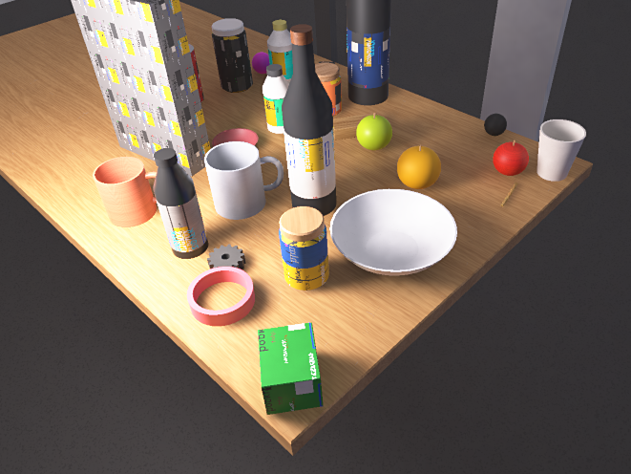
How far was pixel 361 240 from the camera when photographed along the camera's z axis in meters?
0.89

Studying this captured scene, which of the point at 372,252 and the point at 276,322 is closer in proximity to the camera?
the point at 276,322

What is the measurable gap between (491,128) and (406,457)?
3.118ft

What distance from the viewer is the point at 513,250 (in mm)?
2140

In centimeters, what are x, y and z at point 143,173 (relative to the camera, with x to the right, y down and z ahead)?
(-27.5, -10.2, 92.5)

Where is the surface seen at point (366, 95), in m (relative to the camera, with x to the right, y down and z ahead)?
(0.107, -0.299, 1.198)

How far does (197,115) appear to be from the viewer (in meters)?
1.00

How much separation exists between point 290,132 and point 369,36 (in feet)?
1.26

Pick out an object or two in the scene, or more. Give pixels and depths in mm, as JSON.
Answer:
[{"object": "ball", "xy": [261, 62], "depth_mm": 1317}, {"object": "jar", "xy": [304, 247], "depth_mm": 759}, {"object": "box", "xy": [289, 368], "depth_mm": 653}]

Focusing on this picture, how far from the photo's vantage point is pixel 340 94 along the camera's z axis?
3.818ft

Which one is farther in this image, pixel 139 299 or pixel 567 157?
pixel 567 157

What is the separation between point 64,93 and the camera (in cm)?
132.9

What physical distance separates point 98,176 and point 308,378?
0.52 meters

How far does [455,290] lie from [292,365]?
0.922ft

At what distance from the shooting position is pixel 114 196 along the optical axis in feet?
2.98

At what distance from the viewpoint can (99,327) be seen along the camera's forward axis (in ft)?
6.50

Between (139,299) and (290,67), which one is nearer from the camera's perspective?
(139,299)

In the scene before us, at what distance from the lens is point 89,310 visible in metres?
2.04
